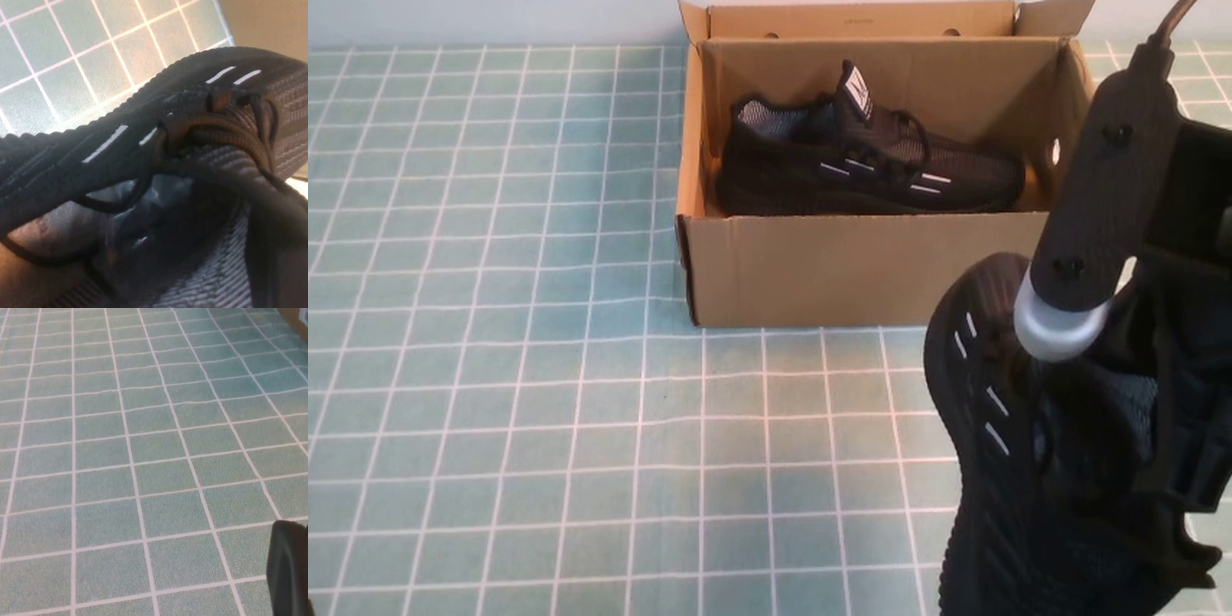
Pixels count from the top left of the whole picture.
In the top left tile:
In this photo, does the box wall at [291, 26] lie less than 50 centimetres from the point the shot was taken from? yes
